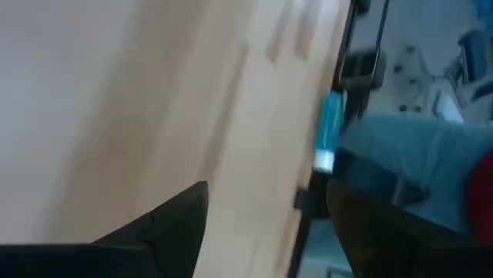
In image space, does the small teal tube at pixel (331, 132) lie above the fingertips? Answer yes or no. yes
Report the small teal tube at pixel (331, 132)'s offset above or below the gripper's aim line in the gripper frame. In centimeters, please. 3.8 down
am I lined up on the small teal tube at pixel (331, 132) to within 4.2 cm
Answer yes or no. no
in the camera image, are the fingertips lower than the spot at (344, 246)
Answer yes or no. no
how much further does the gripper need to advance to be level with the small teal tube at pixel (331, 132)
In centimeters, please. 19.4
